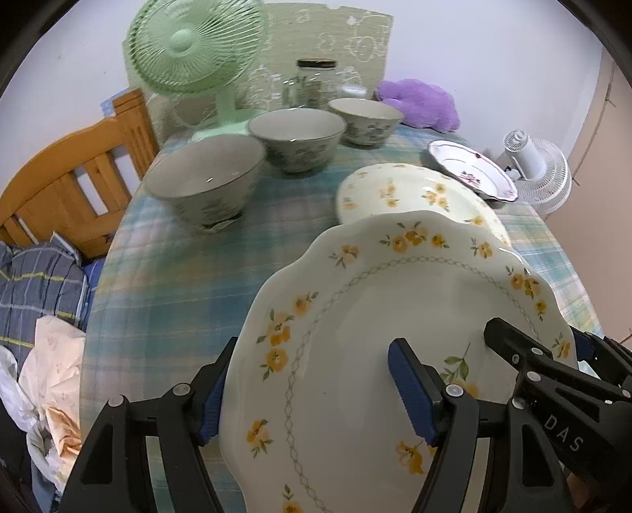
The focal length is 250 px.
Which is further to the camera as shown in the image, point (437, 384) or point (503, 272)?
point (503, 272)

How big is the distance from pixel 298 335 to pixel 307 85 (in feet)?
1.382

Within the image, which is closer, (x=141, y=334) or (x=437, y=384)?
(x=437, y=384)

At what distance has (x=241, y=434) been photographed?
0.072m

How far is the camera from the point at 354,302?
0.426 feet

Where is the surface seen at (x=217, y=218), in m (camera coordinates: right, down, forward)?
(-0.093, -0.037, 0.217)

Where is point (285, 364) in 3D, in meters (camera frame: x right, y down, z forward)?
(-0.014, 0.049, 0.103)

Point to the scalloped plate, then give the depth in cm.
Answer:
[395, 317], 13.2 cm

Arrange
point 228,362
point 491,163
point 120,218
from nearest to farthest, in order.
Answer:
point 228,362, point 491,163, point 120,218

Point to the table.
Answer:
[164, 285]

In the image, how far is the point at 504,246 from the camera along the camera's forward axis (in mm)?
129

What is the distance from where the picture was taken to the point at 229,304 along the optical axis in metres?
0.195

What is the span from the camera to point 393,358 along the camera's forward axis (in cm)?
11.1

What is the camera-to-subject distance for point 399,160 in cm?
36.7

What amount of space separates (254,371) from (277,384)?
14mm

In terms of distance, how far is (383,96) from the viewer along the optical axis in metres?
0.459

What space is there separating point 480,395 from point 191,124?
66.5cm

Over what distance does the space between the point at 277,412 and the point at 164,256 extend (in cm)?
20.7

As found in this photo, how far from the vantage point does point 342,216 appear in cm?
22.0
